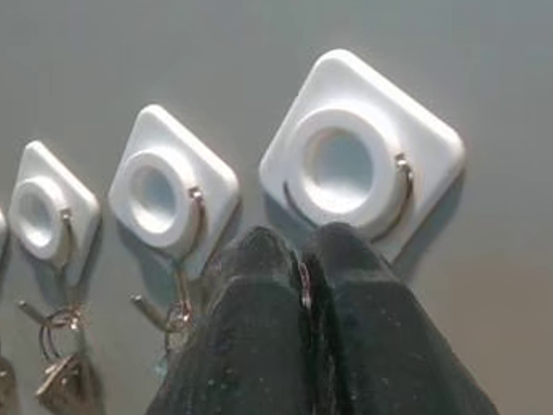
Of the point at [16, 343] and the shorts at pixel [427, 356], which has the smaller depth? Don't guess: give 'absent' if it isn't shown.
absent
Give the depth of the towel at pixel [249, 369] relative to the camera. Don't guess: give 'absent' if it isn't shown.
absent
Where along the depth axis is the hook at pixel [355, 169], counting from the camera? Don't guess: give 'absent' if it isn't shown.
~145 millimeters
